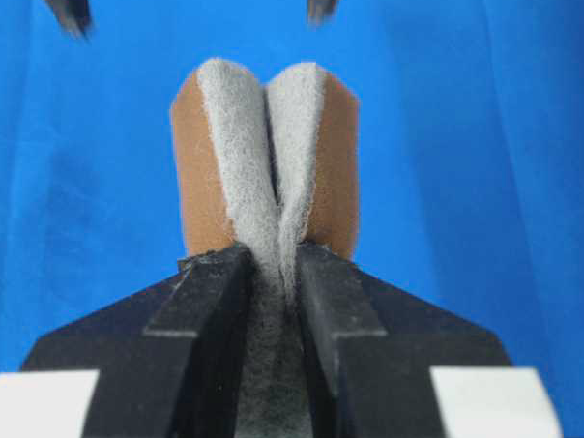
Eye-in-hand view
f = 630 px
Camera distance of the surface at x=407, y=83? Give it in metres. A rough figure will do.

About 0.38 m

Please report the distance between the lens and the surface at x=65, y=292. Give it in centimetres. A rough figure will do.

About 32 cm

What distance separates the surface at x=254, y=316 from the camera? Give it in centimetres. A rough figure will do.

About 16 cm

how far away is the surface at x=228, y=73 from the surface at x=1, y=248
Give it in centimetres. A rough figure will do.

About 21 cm

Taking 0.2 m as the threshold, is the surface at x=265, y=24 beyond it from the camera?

Yes

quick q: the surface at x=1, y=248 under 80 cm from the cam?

Yes

